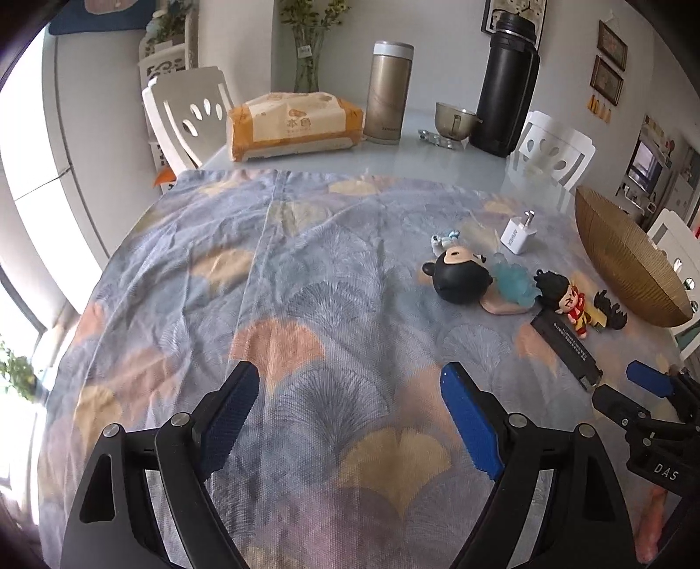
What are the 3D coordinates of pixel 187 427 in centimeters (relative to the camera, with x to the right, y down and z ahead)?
(-4.9, 4.2, 6.5)

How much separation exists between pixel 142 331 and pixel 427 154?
0.464 m

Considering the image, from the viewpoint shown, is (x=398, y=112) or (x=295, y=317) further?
(x=398, y=112)

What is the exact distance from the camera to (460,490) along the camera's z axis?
0.099 metres

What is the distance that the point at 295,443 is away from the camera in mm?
112

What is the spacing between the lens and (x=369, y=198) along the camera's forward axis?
0.874 feet

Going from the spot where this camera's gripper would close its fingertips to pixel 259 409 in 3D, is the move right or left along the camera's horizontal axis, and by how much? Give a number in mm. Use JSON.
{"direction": "left", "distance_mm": 44}

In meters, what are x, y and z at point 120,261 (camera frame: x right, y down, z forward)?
(-0.205, -0.028, 0.178)

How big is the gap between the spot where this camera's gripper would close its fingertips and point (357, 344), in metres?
0.023

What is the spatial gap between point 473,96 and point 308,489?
3.827 feet

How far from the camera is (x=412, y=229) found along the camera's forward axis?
0.238 meters

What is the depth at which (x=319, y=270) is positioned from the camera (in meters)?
0.190

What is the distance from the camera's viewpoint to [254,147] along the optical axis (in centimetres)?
31.0

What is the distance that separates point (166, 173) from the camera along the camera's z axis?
2.518ft

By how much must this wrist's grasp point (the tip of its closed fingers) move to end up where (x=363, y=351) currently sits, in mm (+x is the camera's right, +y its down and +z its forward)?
(9, -1, 19)

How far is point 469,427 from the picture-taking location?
8.0 cm

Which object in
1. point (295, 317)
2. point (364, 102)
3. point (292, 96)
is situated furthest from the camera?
point (364, 102)

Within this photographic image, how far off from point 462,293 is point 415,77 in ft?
3.142

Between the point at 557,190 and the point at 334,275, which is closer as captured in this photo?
the point at 334,275

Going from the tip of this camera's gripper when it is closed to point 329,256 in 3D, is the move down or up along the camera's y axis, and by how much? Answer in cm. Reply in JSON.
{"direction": "up", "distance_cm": 6.1}

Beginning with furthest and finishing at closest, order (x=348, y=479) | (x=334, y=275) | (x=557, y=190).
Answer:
(x=557, y=190) → (x=334, y=275) → (x=348, y=479)

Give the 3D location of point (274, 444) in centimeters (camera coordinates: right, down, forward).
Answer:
(-3.5, 7.2, 11.0)

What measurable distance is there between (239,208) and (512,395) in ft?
0.894

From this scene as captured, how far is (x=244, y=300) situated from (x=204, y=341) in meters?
0.038

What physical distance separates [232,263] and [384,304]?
0.373 ft

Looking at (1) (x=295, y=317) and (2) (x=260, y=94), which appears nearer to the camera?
(1) (x=295, y=317)

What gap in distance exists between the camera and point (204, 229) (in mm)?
212
